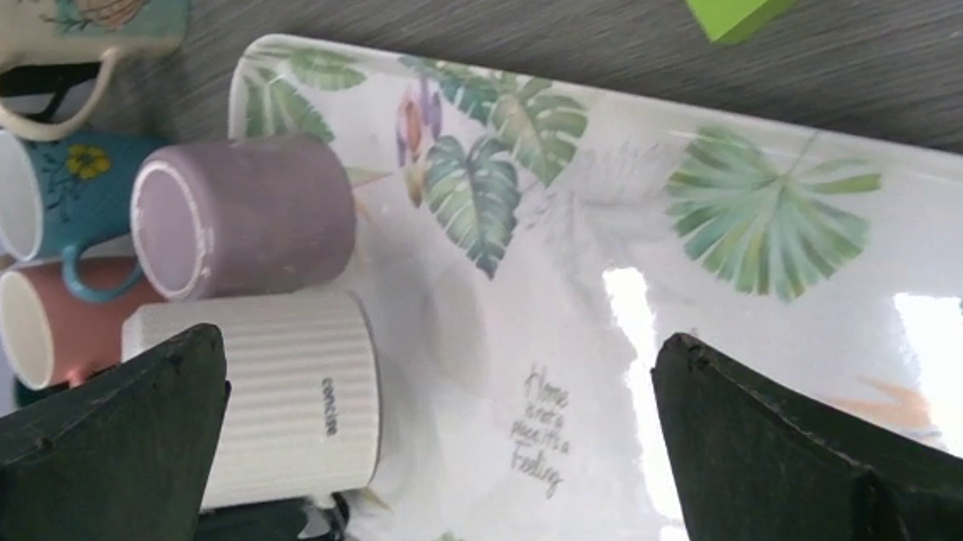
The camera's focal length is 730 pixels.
Say the blue mug is blown leftward. Does it drift toward the middle or the edge of the image?
The edge.

Which side of the blue mug is its near side to the gripper, left or right, as the camera sees it?
Right.

